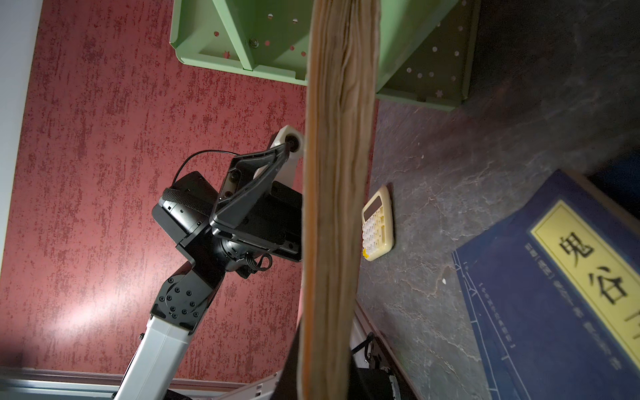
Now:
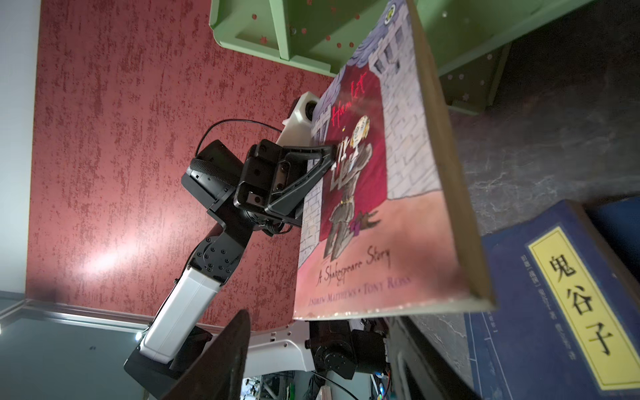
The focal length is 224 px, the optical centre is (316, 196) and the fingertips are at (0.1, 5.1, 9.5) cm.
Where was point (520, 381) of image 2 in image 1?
out of view
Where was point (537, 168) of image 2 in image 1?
[524, 148]
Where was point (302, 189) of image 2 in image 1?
[253, 192]
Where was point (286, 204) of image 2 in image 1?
[236, 212]
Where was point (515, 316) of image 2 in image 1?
[534, 322]
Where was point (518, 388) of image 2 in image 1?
out of view
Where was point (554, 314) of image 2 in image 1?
[580, 311]
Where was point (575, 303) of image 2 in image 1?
[603, 290]
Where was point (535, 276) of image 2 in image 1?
[546, 266]
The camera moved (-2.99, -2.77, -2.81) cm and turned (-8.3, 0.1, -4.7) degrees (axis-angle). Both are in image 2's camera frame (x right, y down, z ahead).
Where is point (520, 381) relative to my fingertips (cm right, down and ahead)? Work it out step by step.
Match in image 1: out of view, so can't triangulate
Depth ≈ 18.8 cm
Right of the camera ≈ 17.2 cm
Down from the camera ≈ 14.5 cm
Offset = (right, down, depth) − fingertips = (17.2, 14.5, 18.8) − (0.1, 5.1, 9.5) = (17.1, 9.4, 9.3) cm
Would closing now pinch that exact spot? no
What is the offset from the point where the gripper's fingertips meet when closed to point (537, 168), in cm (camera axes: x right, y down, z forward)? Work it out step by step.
Match in image 1: (524, 148)
Lens distortion: small
Corrected for the turn = (524, 148) rotated by (8.3, -0.1, 4.7) degrees = (536, 131)
Shift in y = 131 − 168 = -37 px
Pixels from centre = 131 − 196 = -65 px
Depth = (focal length × move down − pixels from centre × move ahead) ÷ shift = (224 × (-2.77) − (-65) × (-2.81)) ÷ (-37) = (-620.48 − 182.65) ÷ (-37) = -803.13 ÷ (-37) = 21.7 cm
Right of the camera ≈ 21.5 cm
Down from the camera ≈ -2.5 cm
Offset = (right, down, depth) − fingertips = (21.5, -2.5, 21.7) − (0.1, 5.1, 9.5) = (21.4, -7.6, 12.2) cm
Would closing now pinch that exact spot? no
